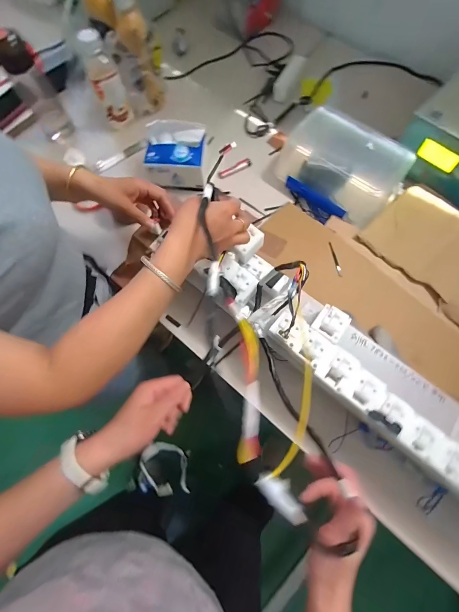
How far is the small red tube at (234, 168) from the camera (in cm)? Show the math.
Edges: (218, 177), (251, 160)
Actual size ≈ 8.5 cm
Size in the image = √((251 − 218)² + (177 − 160)²) = 37 px
Focal length ≈ 300 px
Distance = focal length × actual size ÷ size in the image = 300 × 8.5 ÷ 37 = 68.9 cm
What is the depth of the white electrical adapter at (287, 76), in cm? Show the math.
Edges: (302, 56), (275, 101)
Actual size ≈ 13.1 cm
Size in the image = √((302 − 275)² + (101 − 56)²) = 52 px
Distance = focal length × actual size ÷ size in the image = 300 × 13.1 ÷ 52 = 75.6 cm
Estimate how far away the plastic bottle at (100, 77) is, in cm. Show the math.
Edges: (81, 29), (125, 124)
Actual size ≈ 23.3 cm
Size in the image = √((125 − 81)² + (124 − 29)²) = 105 px
Distance = focal length × actual size ÷ size in the image = 300 × 23.3 ÷ 105 = 66.6 cm
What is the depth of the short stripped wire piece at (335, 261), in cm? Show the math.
Edges: (329, 241), (341, 276)
Actual size ≈ 7.3 cm
Size in the image = √((341 − 329)² + (276 − 241)²) = 37 px
Distance = focal length × actual size ÷ size in the image = 300 × 7.3 ÷ 37 = 59.2 cm
